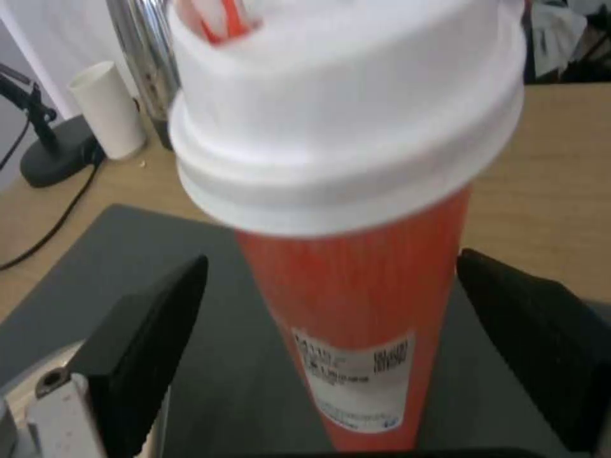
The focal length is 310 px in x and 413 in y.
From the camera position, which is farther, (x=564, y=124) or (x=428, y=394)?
(x=564, y=124)

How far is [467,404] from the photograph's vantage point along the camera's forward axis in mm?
195

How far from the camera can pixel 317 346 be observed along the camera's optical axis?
9.7 cm

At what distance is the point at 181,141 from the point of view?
6.9cm

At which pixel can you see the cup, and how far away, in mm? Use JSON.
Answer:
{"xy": [356, 306], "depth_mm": 80}

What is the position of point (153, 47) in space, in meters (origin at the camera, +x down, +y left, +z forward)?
(-0.173, 0.192, 0.385)

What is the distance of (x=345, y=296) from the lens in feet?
0.255

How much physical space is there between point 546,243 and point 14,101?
2.351 ft

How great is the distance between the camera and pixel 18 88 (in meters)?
0.478

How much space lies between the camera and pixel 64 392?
6.3 cm

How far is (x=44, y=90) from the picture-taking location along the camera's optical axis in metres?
0.787

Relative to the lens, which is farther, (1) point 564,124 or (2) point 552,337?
(1) point 564,124

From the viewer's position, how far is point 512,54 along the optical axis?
61 mm

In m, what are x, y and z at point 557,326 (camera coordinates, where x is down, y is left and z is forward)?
(0.018, -0.063, 0.076)

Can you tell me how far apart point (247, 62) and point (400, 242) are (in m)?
0.042

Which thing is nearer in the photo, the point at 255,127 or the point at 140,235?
the point at 255,127

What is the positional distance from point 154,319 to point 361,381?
2.63 inches
